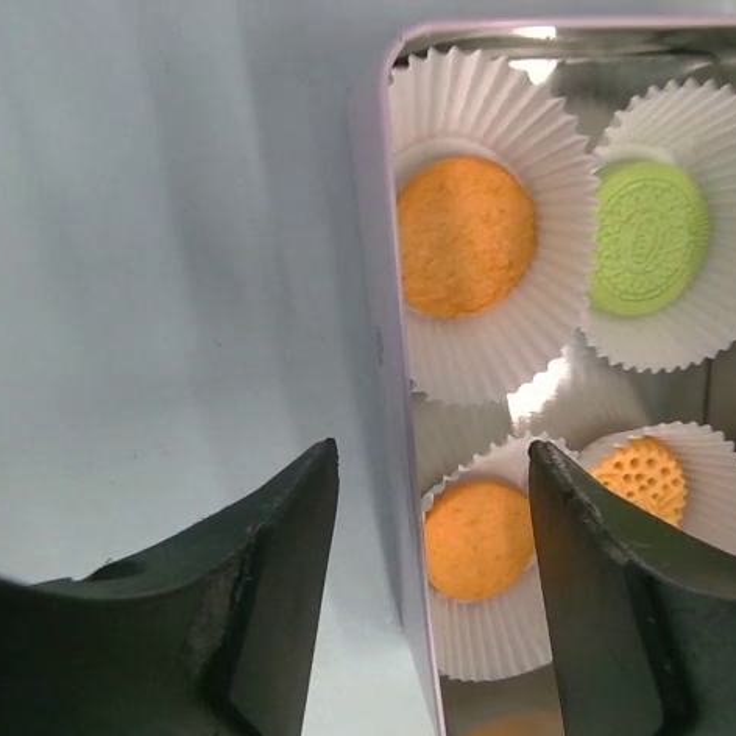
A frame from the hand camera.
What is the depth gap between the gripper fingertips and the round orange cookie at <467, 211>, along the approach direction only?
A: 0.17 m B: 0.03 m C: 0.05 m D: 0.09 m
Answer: C
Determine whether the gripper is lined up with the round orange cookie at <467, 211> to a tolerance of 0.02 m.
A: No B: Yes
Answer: A
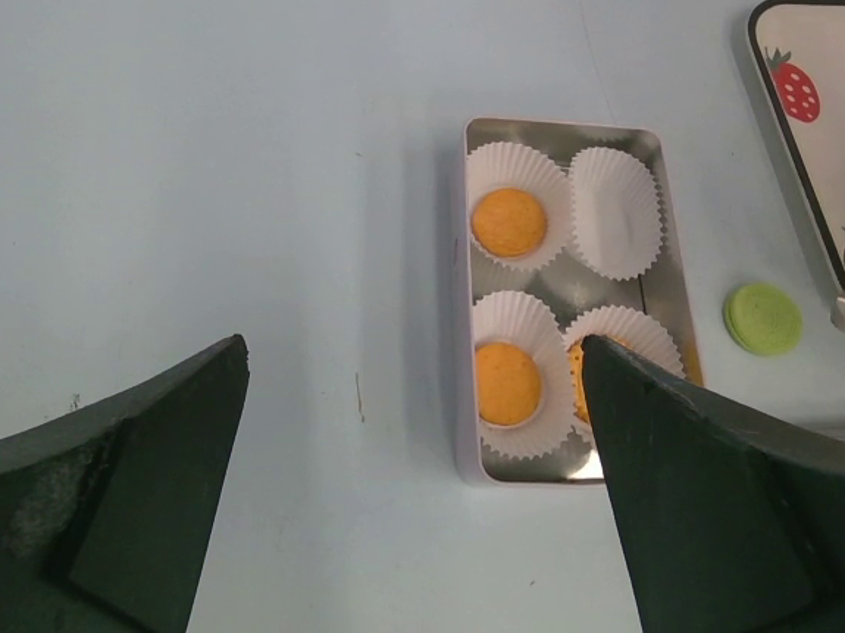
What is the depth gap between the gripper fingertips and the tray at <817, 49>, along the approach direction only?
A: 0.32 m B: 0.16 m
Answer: A
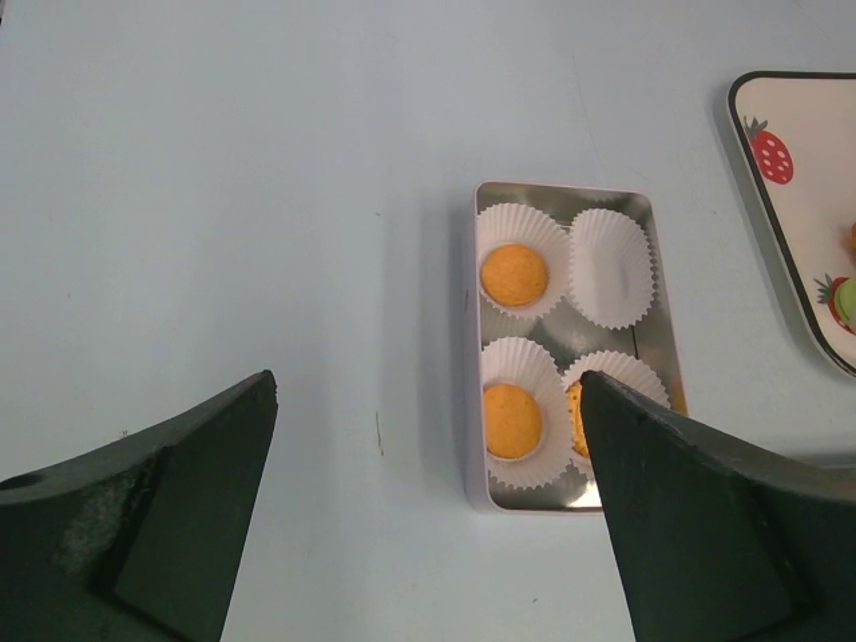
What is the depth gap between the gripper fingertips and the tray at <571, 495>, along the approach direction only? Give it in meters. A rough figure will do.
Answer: 0.03 m.
